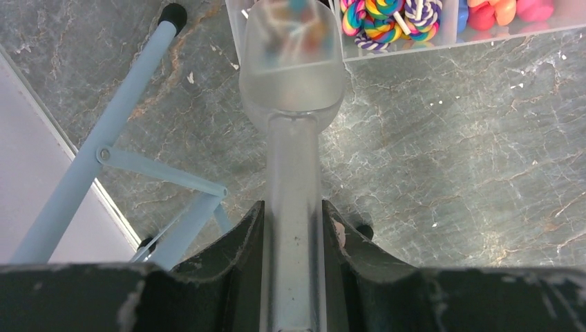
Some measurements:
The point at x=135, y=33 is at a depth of 27.5 centimeters.
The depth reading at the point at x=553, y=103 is 24.1 centimeters.
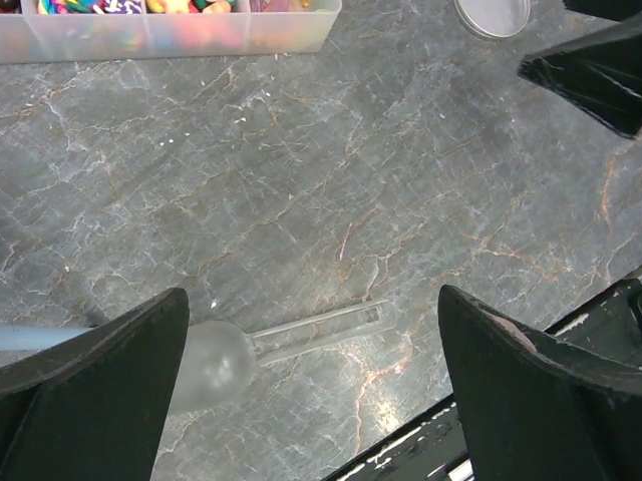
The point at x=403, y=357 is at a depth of 36.6 centimeters.
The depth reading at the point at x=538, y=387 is 8.2 centimeters.
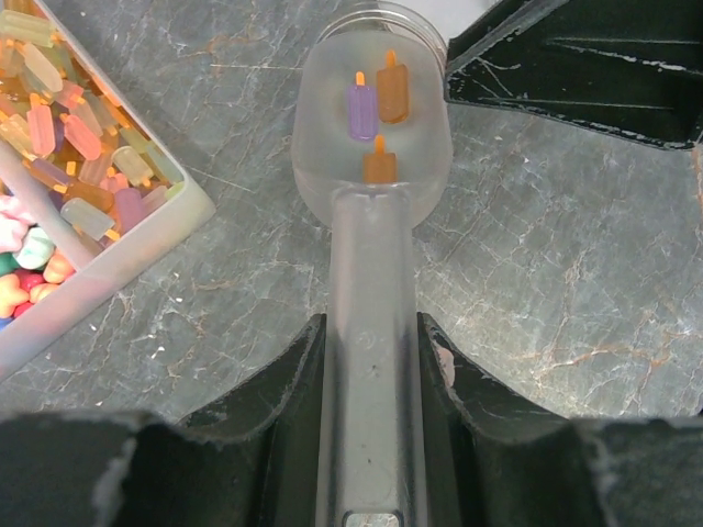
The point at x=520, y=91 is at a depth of 15.2 centimeters.
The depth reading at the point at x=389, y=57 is 21.3 centimeters.
